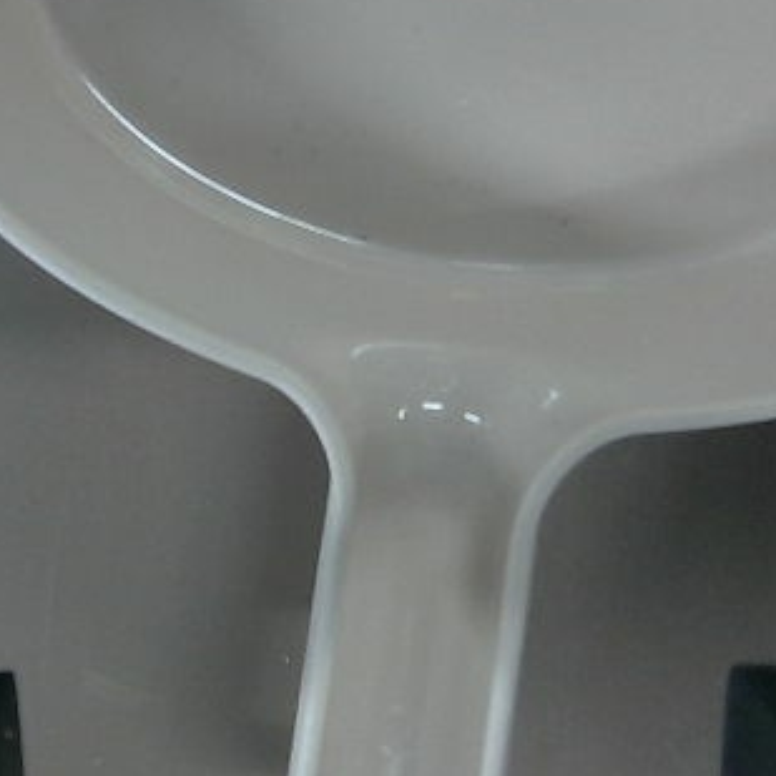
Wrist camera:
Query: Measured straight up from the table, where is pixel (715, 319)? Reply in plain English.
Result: Pixel (715, 319) is 0.028 meters above the table.
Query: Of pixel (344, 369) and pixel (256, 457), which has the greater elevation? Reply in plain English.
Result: Of pixel (344, 369) and pixel (256, 457), pixel (344, 369) is higher.
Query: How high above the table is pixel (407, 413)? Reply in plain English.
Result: Measured up from the table, pixel (407, 413) is at 0.047 meters.
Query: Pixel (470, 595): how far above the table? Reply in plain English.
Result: Relative to the table, the height of pixel (470, 595) is 0.063 meters.
